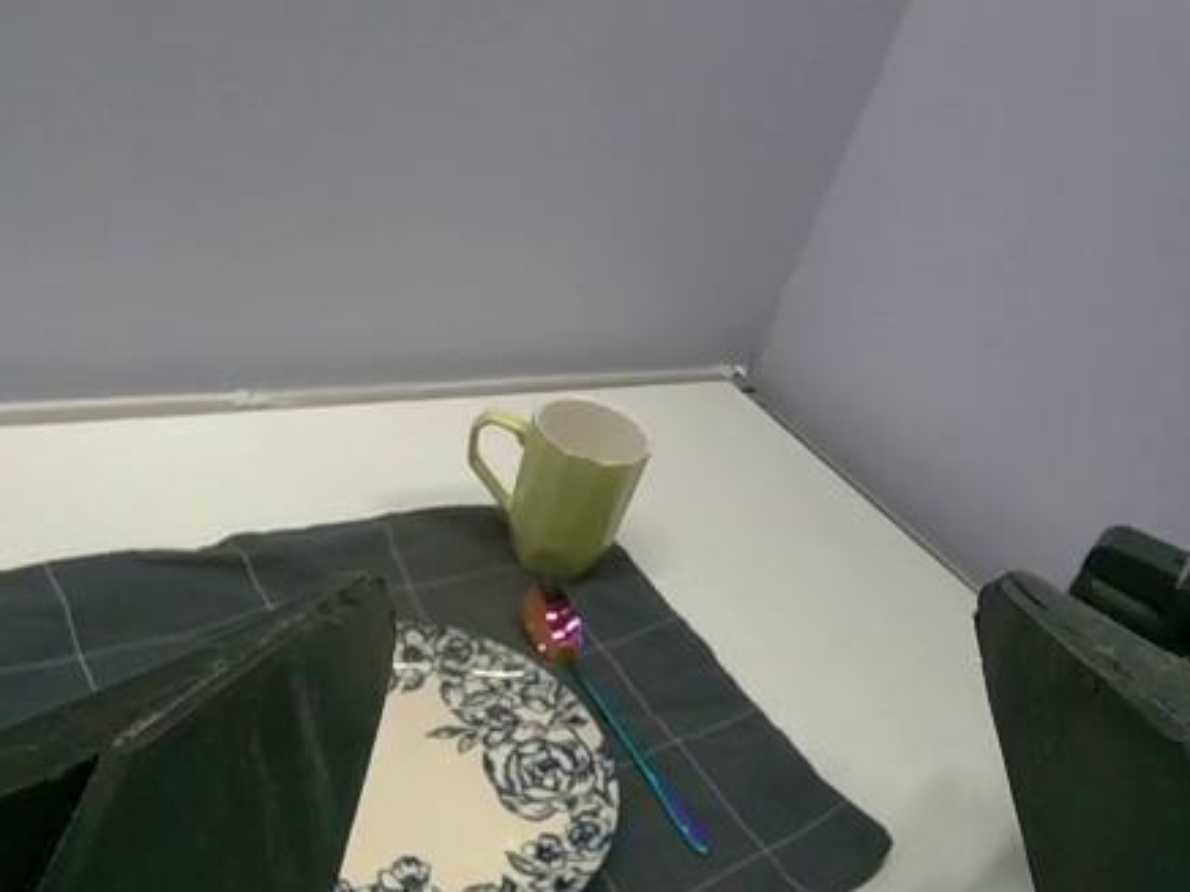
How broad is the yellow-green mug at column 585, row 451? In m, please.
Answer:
approximately 0.111m
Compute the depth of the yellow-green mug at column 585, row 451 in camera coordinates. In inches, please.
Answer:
approximately 29.1in
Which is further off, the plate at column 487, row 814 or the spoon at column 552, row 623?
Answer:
the spoon
